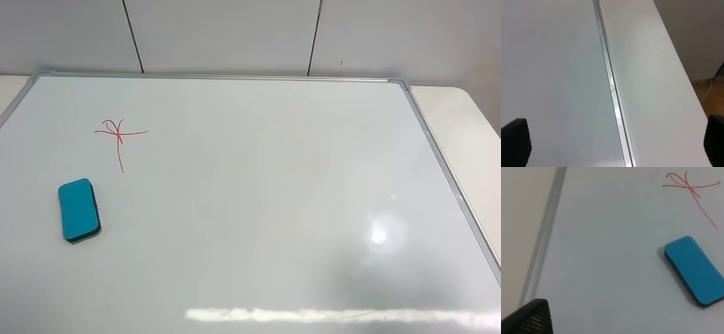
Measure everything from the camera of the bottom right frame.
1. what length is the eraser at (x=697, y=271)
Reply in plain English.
I'd guess 10.4 cm.
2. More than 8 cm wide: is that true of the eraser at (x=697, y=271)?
no
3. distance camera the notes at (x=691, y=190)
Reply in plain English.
The notes at (x=691, y=190) sits about 44.9 cm away.
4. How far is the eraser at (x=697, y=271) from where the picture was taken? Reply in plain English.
36.9 cm, roughly.
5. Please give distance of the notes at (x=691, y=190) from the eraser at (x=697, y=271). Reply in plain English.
Estimated: 15.3 cm.
